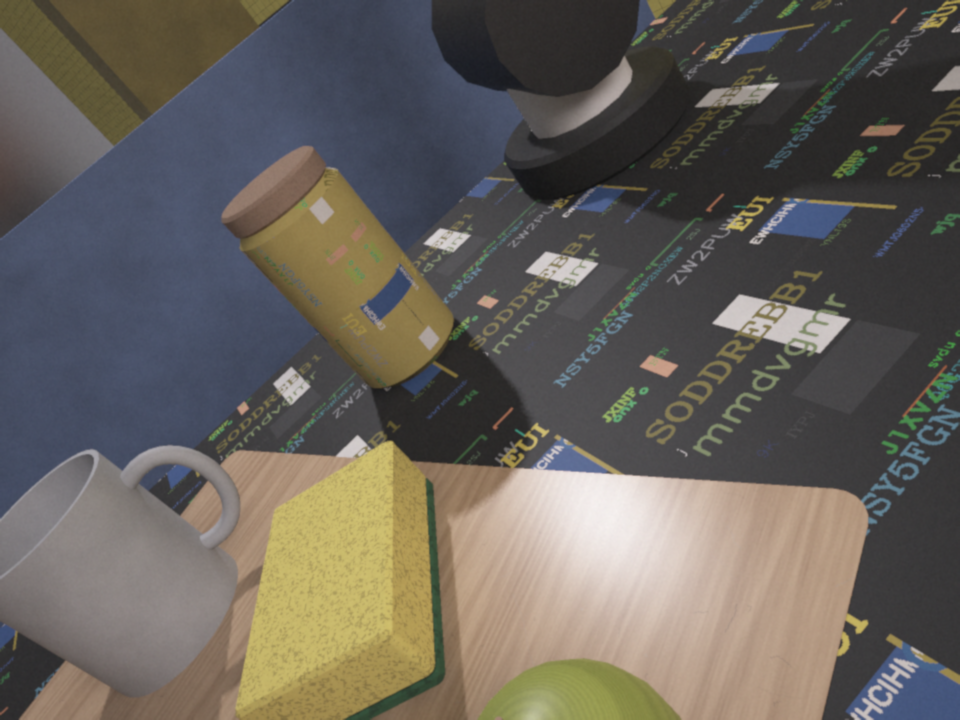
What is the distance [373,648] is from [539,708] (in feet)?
0.334

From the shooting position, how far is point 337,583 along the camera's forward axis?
30.4 cm

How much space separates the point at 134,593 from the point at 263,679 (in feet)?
0.395

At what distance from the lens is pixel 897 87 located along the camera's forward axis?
0.394 metres

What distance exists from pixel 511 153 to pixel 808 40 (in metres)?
0.209

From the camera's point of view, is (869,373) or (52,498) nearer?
(869,373)

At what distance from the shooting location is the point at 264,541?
435 millimetres

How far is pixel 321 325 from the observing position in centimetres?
45.0

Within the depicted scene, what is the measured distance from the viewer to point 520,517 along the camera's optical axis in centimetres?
32.5

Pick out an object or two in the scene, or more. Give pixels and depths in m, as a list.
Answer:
- sponge (348,597): 0.294 m

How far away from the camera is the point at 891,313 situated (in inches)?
11.32

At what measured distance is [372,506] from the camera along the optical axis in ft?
1.080

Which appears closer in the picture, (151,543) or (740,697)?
(740,697)

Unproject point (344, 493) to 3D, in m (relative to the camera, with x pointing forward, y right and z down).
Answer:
(0.350, -0.063, 0.062)

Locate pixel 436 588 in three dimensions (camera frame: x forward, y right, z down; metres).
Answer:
(0.318, -0.018, 0.096)

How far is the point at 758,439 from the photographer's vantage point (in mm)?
281

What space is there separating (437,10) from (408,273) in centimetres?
21.0

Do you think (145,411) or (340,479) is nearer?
(340,479)
